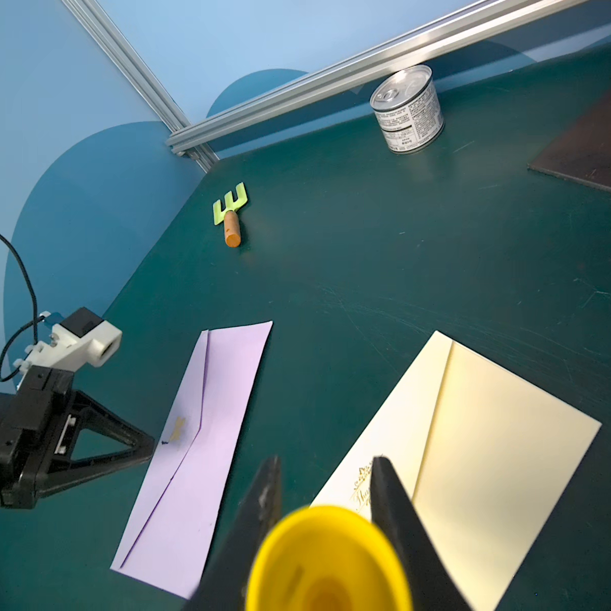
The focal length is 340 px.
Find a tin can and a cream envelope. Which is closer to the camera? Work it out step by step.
Tin can: pixel (405, 105), depth ≈ 40.9 cm
Cream envelope: pixel (483, 442), depth ≈ 21.8 cm
Depths: 21.8 < 40.9
Closer: cream envelope
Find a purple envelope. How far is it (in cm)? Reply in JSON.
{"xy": [164, 546], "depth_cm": 28.9}
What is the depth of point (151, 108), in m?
0.718
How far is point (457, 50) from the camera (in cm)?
45.3
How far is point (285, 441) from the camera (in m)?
0.289
